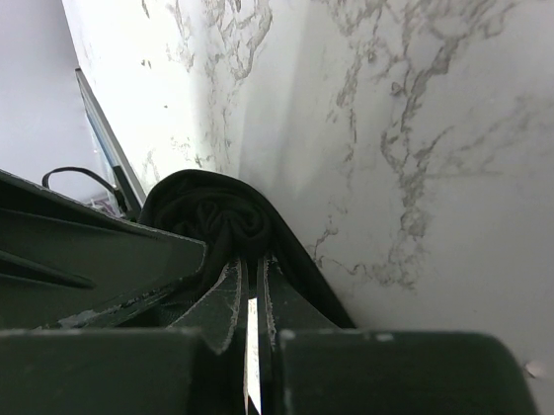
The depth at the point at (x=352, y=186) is 10 cm.
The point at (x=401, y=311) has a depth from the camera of 10 cm.
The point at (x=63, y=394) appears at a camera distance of 3 cm.
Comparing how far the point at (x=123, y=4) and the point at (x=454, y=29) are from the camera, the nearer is the point at (x=454, y=29).
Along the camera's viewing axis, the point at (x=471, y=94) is 6 cm out.
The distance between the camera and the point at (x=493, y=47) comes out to 6 cm.
